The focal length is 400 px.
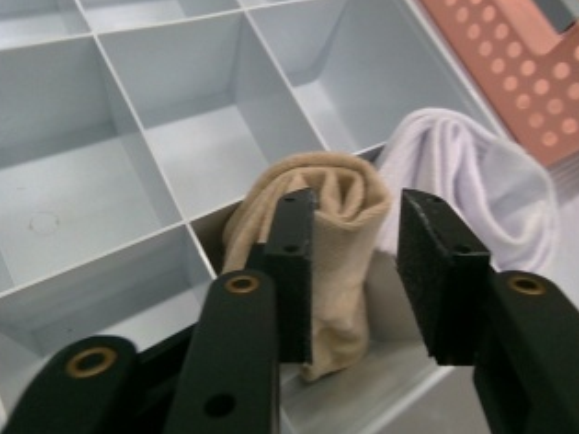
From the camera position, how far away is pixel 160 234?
5.12 inches

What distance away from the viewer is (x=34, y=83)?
157 mm

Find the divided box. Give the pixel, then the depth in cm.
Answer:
[67, 181], 18.3 cm

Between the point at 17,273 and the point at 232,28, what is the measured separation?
134 millimetres

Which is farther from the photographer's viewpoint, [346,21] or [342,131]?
[342,131]

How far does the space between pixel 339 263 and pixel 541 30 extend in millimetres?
212

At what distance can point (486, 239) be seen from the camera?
0.129m

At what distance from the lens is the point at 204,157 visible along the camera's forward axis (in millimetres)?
204

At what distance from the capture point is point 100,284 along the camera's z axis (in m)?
0.147

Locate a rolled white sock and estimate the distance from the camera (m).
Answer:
(480, 177), 0.146 m

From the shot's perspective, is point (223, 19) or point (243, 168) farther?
point (243, 168)

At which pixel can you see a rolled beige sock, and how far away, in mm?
(342, 194), 118 mm

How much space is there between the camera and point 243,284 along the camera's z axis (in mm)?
72

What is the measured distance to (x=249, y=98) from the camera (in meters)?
0.200

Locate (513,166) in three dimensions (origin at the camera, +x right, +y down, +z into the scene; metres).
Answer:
(0.081, -0.018, 0.138)

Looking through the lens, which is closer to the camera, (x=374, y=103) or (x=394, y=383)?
(x=394, y=383)

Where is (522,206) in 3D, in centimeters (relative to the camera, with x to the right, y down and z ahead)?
(8.3, -0.4, 13.6)

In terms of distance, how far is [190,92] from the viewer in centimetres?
20.6

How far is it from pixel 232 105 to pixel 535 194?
0.152 metres

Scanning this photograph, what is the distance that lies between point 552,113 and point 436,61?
0.411 ft
